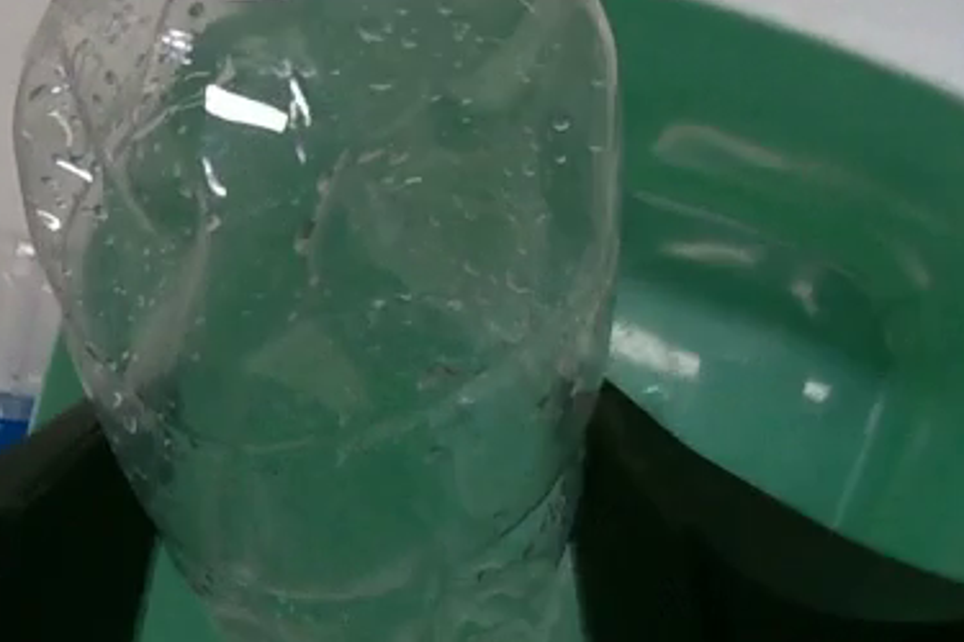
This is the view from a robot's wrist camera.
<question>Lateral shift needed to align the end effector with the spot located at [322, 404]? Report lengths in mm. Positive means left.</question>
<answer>+4</answer>
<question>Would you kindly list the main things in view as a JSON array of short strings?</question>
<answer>["clear crumpled object with droplets", "glossy green curved object", "two dark gripper fingers", "small patch of blue at the left edge", "pale background"]</answer>
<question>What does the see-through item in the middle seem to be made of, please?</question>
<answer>Thin clear plastic.</answer>
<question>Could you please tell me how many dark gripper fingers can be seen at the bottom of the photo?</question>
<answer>There are two dark gripper fingers.</answer>
